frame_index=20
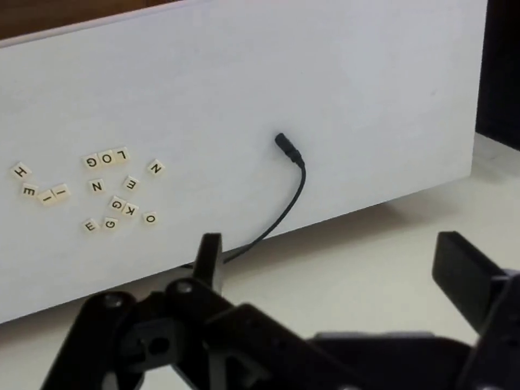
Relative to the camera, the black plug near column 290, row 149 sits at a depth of 56.6 centimetres.
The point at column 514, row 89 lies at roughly 81.0 centimetres from the camera.
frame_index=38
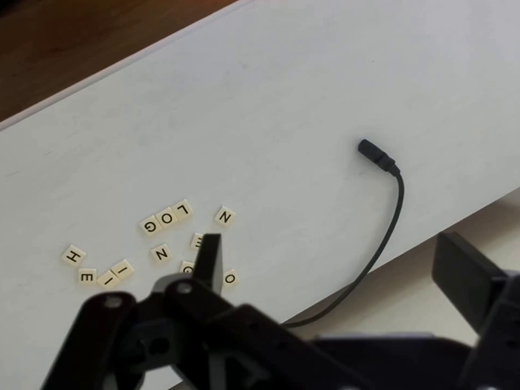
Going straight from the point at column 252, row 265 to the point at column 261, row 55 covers 23.9 centimetres.
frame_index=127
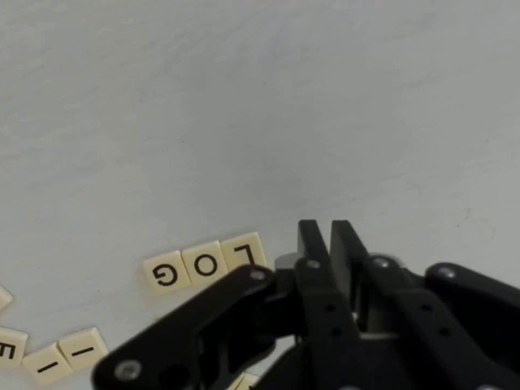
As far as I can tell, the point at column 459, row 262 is 20.8 centimetres from the camera.
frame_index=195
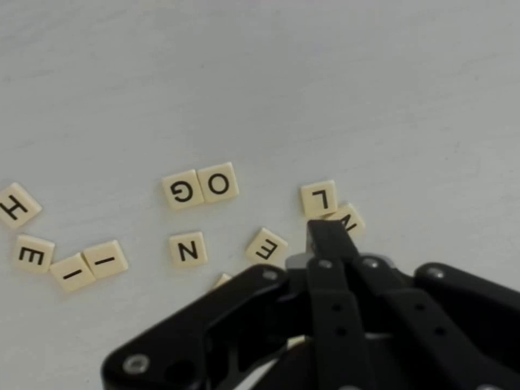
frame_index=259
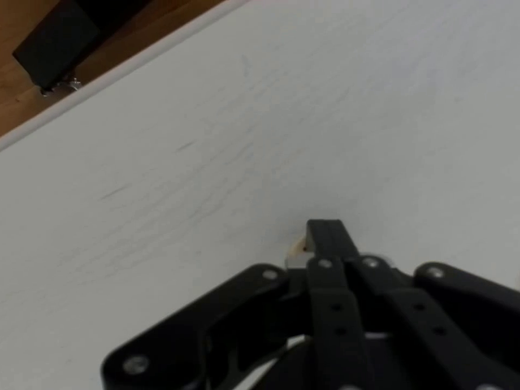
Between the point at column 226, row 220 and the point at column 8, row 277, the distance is 10.0 centimetres.
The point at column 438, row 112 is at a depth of 16.8 centimetres.
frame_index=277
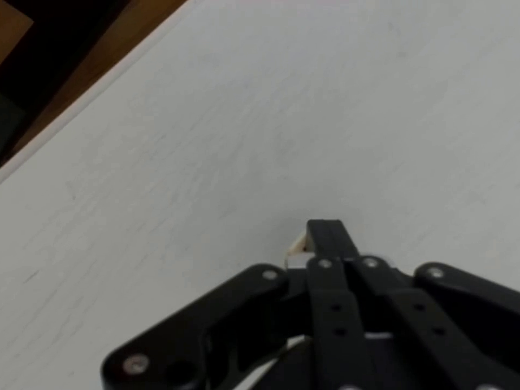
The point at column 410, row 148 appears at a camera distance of 17.5 centimetres.
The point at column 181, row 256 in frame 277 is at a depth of 17.2 centimetres.
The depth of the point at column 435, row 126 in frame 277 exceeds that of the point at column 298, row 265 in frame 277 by 3.6 centimetres.
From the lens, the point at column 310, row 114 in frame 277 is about 16.9 centimetres away.
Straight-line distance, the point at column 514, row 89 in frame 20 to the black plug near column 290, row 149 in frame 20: 54.9 centimetres.
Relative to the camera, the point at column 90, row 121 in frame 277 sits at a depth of 16.1 centimetres.
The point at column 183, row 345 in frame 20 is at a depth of 11.6 centimetres.
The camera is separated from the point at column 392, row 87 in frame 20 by 58.6 centimetres.
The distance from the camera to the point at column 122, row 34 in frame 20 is 46.2 centimetres.
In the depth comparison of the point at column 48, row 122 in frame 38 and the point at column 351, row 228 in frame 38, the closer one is the point at column 48, row 122 in frame 38.
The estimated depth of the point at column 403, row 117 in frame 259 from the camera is 16.8 centimetres.
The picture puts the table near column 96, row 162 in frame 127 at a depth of 17.2 centimetres.
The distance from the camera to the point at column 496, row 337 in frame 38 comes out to 8.7 centimetres.
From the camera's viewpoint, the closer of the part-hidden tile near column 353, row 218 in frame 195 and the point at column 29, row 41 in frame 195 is the point at column 29, row 41 in frame 195.
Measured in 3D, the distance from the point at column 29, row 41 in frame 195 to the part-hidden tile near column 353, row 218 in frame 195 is 18.5 centimetres.
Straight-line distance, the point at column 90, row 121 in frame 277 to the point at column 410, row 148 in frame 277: 13.6 centimetres.
